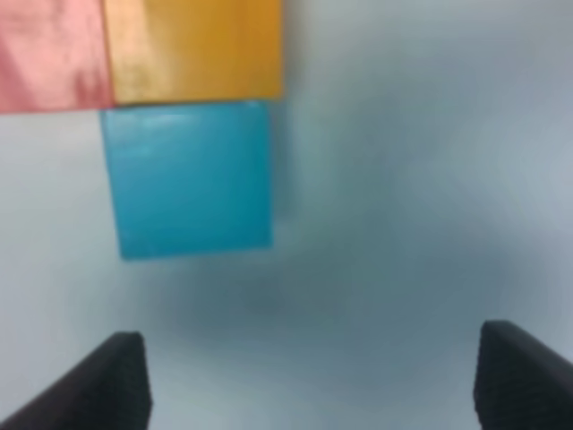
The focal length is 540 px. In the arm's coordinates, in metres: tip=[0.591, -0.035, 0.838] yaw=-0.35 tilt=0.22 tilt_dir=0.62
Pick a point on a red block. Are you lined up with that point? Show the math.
Red block: pixel (55, 69)
Going straight down, the gripper lands at: (261, 254)
Offset right in the picture ≈ -0.054 m
Offset up in the picture ≈ 0.060 m
Picture right, in the arm's axes = (cos(yaw), sin(yaw)) = (cos(-0.35), sin(-0.35)) = (0.939, -0.343)
Picture up, in the arm's axes = (-sin(yaw), cos(yaw)) = (0.343, 0.939)
Move = offset right × picture right + offset up × picture up = -0.054 × (0.939, -0.343) + 0.060 × (0.343, 0.939) = (-0.030, 0.075) m
New position = tip + move = (0.591, -0.035) + (-0.030, 0.075) = (0.561, 0.040) m
Distance to move = √((-0.030)² + 0.075²) = 0.081 m
Lined up (within 0.02 m)? 0.081 ≥ 0.02, so no
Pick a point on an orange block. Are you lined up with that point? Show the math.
Orange block: pixel (175, 49)
Going straight down, the gripper lands at: (261, 254)
Offset right in the picture ≈ -0.026 m
Offset up in the picture ≈ 0.065 m
Picture right, in the arm's axes = (cos(yaw), sin(yaw)) = (cos(-0.35), sin(-0.35)) = (0.939, -0.343)
Picture up, in the arm's axes = (-sin(yaw), cos(yaw)) = (0.343, 0.939)
Move = offset right × picture right + offset up × picture up = -0.026 × (0.939, -0.343) + 0.065 × (0.343, 0.939) = (-0.002, 0.070) m
New position = tip + move = (0.591, -0.035) + (-0.002, 0.070) = (0.589, 0.035) m
Distance to move = √((-0.002)² + 0.070²) = 0.070 m
Lined up (within 0.02 m)? 0.070 ≥ 0.02, so no
